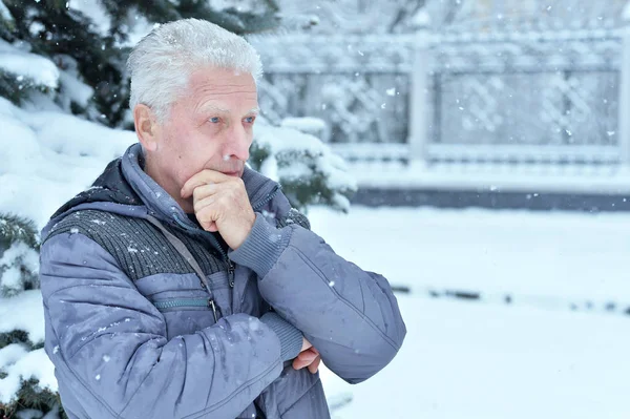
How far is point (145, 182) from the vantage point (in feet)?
5.53

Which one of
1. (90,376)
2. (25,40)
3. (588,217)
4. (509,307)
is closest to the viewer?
(90,376)

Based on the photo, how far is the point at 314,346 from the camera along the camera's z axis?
5.54ft

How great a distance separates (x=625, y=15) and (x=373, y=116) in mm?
3754

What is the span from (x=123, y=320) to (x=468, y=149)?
33.2 ft

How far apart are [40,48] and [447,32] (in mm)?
8548

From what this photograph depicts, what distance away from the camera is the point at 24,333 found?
9.07 ft

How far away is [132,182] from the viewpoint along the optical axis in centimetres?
172

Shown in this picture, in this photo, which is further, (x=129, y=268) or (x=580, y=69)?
(x=580, y=69)

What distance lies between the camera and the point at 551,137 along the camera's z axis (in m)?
10.9

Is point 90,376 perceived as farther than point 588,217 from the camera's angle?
No

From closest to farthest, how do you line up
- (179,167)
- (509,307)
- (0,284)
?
1. (179,167)
2. (0,284)
3. (509,307)

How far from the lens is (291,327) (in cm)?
165

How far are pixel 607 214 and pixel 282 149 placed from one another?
7.76m

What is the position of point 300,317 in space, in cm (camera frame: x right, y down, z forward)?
(-3, 23, 162)

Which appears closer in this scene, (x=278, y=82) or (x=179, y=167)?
(x=179, y=167)

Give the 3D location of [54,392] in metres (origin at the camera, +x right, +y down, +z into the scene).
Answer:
(-0.92, 0.65, 2.71)

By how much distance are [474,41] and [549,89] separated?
1277 millimetres

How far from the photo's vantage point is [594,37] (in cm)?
1045

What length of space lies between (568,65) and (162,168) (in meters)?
9.90

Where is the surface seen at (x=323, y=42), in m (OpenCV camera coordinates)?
(0.13, -2.49, 11.41)

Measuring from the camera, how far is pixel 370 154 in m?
11.5

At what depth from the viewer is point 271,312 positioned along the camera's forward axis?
167 cm
